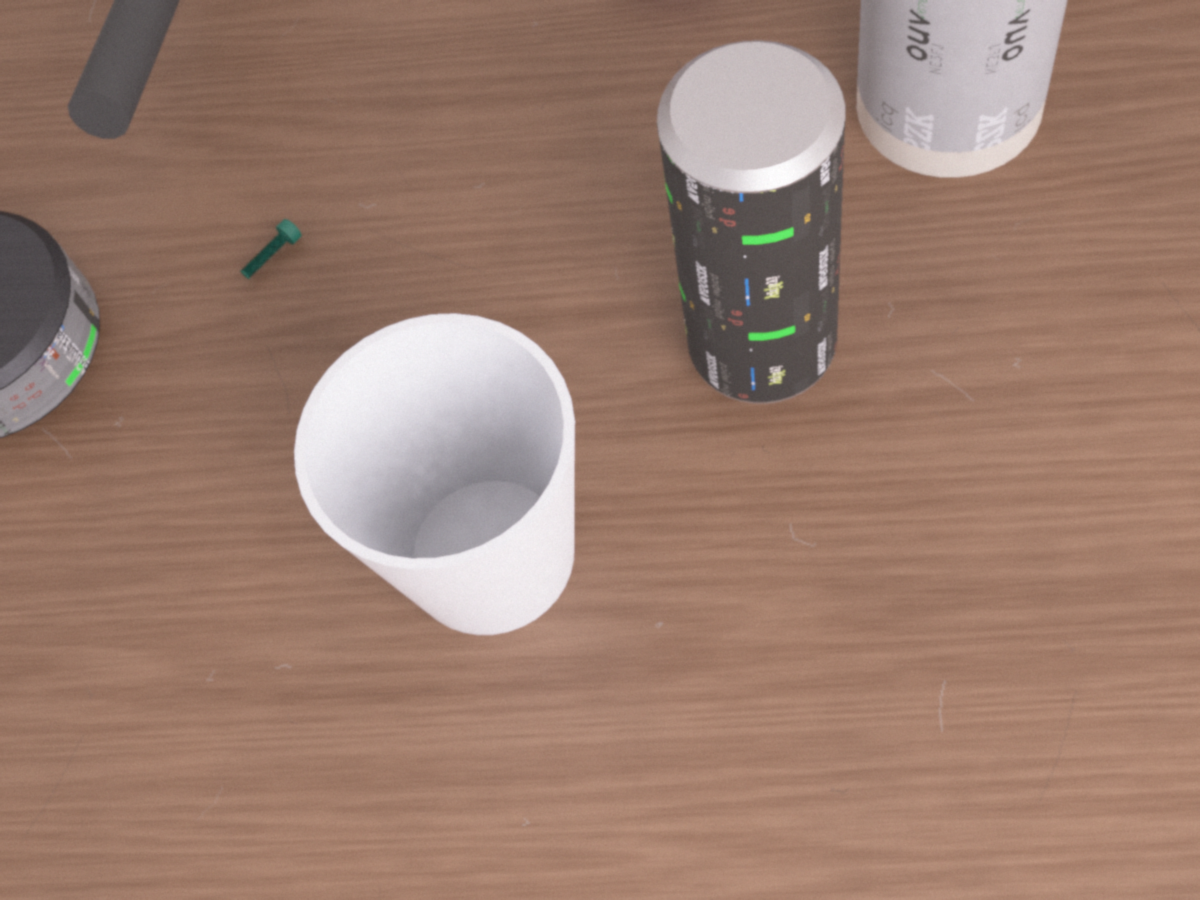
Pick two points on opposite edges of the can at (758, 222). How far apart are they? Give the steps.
Real size ≈ 5.1 cm
Opposite edges: (671, 222), (841, 222)
Size in the image = 841 − 671 = 170 px
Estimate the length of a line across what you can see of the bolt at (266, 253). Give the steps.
Real size ≈ 2.7 cm
Opposite edges: (244, 276), (295, 225)
Size in the image = √((295 − 244)² + (276 − 225)²) = 72 px
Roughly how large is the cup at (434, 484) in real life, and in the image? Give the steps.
Real size ≈ 9.7 cm
Opposite edges: (434, 315), (434, 617)
Size in the image = 617 − 315 = 302 px
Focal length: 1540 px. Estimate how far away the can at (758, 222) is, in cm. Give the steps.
Distance from the camera = focal length × real size / size in the image = 1540 × 5.1 / 170 = 46.2 cm
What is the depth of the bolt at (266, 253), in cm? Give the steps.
Distance from the camera = focal length × real size / size in the image = 1540 × 2.7 / 72 = 57.8 cm
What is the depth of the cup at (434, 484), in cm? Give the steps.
Distance from the camera = focal length × real size / size in the image = 1540 × 9.7 / 302 = 49.5 cm
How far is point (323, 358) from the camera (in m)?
0.573
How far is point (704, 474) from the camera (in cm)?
53.3
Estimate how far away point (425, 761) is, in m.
0.500
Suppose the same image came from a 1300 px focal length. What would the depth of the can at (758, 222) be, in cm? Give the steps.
Distance from the camera = focal length × real size / size in the image = 1300 × 5.1 / 170 = 39.0 cm
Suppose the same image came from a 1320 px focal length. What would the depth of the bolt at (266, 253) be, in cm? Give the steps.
Distance from the camera = focal length × real size / size in the image = 1320 × 2.7 / 72 = 49.5 cm
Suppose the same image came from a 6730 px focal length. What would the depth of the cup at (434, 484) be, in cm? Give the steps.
Distance from the camera = focal length × real size / size in the image = 6730 × 9.7 / 302 = 216.2 cm
